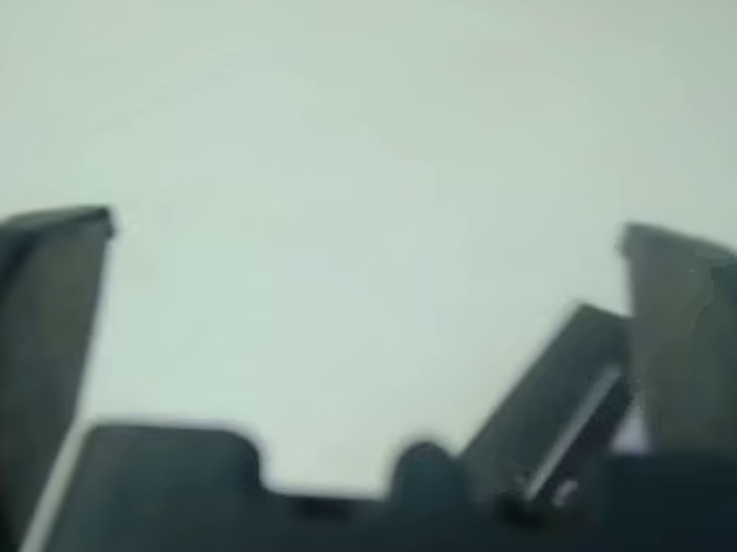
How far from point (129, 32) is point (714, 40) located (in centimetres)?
32.0

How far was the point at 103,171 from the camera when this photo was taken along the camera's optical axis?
1.065ft

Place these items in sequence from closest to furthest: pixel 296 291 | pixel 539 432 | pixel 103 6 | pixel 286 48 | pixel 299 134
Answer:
pixel 539 432
pixel 296 291
pixel 299 134
pixel 286 48
pixel 103 6

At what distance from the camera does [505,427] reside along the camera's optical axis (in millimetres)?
176

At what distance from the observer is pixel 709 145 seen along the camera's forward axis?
29.3 cm

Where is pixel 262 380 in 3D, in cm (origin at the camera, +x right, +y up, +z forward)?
(-3.0, -2.9, 21.6)

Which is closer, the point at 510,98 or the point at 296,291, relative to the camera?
the point at 296,291

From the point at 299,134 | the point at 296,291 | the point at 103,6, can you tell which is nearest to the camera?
the point at 296,291

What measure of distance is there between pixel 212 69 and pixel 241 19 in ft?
0.238

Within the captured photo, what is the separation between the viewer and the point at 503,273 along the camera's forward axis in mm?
245

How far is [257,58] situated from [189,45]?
0.051 m

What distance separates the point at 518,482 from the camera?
0.156 metres

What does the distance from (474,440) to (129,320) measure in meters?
0.123

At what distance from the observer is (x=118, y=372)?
0.736ft

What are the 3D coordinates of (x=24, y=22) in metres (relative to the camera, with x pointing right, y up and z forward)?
(-0.219, 0.161, 0.495)

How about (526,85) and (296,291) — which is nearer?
(296,291)

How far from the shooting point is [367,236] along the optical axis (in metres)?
0.268

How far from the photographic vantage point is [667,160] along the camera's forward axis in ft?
0.943

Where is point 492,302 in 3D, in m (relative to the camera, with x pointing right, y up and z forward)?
(0.038, -0.008, 0.234)

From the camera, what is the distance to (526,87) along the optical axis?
350 mm

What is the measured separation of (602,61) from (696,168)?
0.328ft

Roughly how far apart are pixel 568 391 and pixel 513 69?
0.226 m

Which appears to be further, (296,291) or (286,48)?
(286,48)
